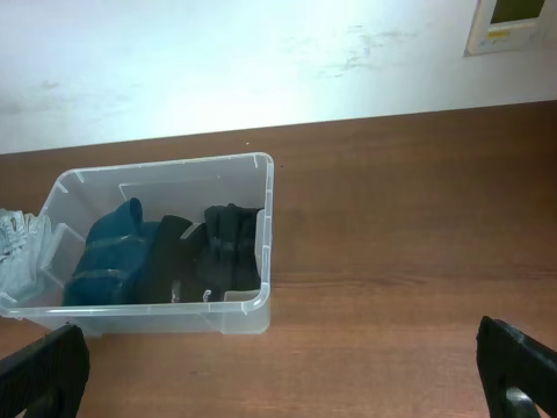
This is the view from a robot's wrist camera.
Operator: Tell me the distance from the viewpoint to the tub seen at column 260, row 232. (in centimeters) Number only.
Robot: 55.6
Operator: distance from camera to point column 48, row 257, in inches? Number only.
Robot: 23.2
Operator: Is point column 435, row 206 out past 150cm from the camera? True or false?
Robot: false
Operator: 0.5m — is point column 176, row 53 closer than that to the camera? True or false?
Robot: false
